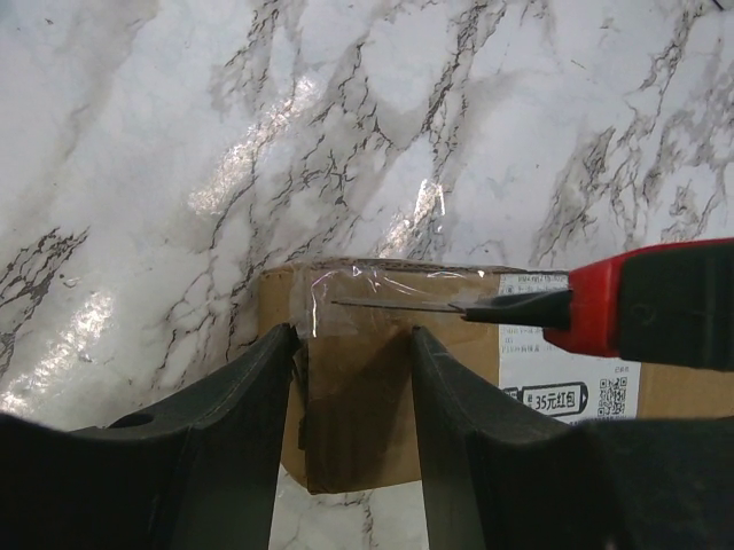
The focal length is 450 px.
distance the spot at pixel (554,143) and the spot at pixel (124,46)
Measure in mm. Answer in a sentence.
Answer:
Measured in 3D, the distance from the spot at pixel (554,143) to the spot at pixel (124,46) is 232 mm.
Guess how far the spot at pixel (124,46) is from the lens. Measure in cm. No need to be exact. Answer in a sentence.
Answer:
The depth of the spot at pixel (124,46) is 18 cm.
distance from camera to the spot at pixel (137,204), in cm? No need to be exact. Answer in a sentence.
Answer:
In camera coordinates, the spot at pixel (137,204) has a depth of 18 cm.
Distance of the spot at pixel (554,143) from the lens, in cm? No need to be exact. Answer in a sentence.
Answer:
In this image, the depth of the spot at pixel (554,143) is roughly 27 cm.
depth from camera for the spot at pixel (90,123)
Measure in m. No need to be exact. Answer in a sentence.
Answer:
From where the picture was taken, the spot at pixel (90,123) is about 0.17 m away.
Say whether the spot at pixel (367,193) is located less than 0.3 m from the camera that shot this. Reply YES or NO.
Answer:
YES
